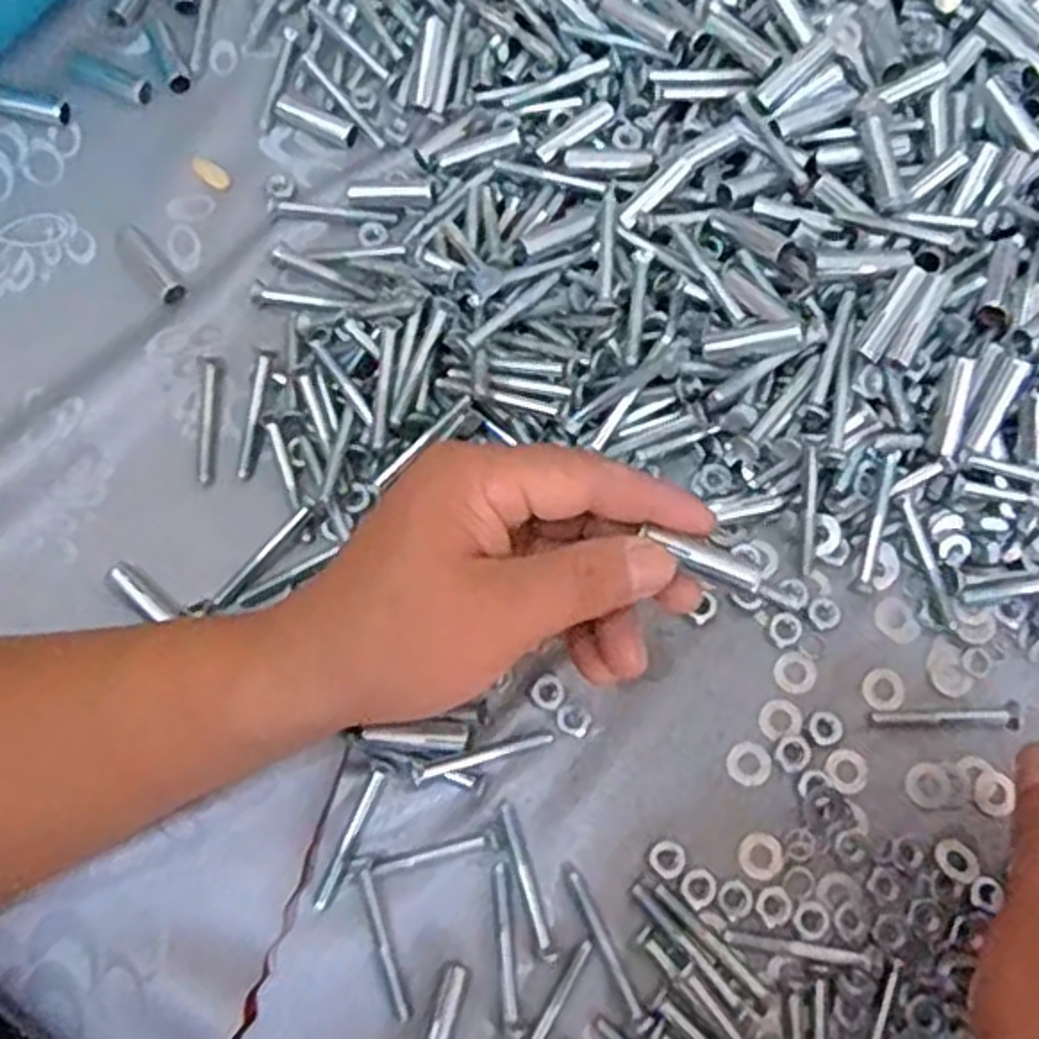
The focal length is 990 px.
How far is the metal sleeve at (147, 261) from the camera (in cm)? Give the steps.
Endpoints: (118, 232), (181, 302)
Actual span ~ 4.1 cm
Span in pixels = sqrt((181 - 118)**2 + (302 - 232)**2) = 94 px
Distance from the camera = focal length * actual span / span in pixels = 990 * 4.1 / 94 = 43.2 cm
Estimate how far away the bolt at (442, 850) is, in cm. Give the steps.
Endpoints: (371, 871), (496, 837)
Actual span ~ 4.7 cm
Span in pixels = sqrt((496 - 371)**2 + (871 - 837)**2) = 130 px
Distance from the camera = focal length * actual span / span in pixels = 990 * 4.7 / 130 = 35.8 cm
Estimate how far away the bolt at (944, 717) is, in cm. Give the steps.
Endpoints: (868, 716), (1020, 716)
Actual span ~ 5.8 cm
Span in pixels = 1020 - 868 = 152 px
Distance from the camera = focal length * actual span / span in pixels = 990 * 5.8 / 152 = 37.8 cm
